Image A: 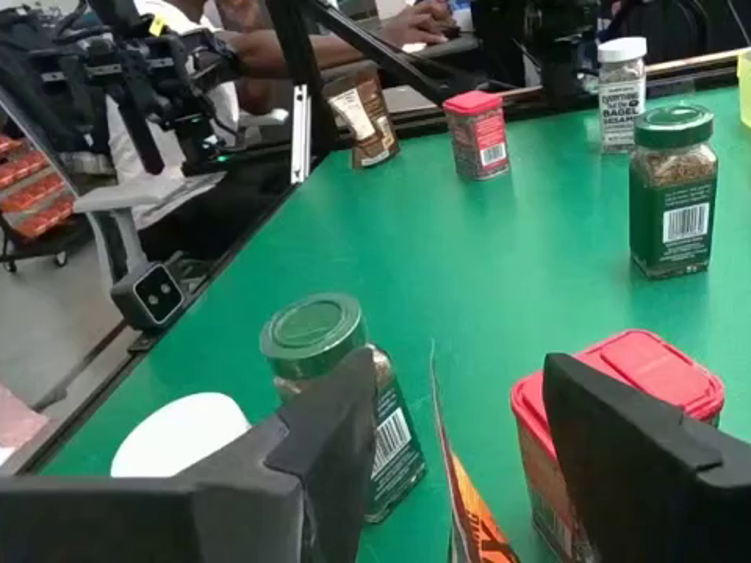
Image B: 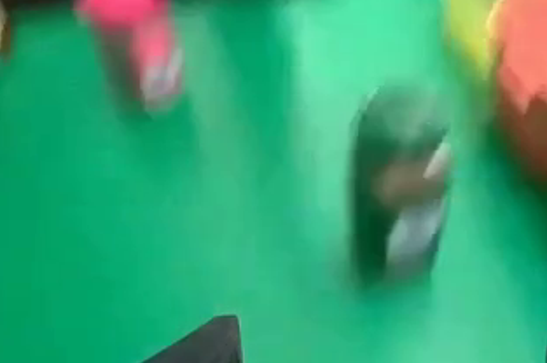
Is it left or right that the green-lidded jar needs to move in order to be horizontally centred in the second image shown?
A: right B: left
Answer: B
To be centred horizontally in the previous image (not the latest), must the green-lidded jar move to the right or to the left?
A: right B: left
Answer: B
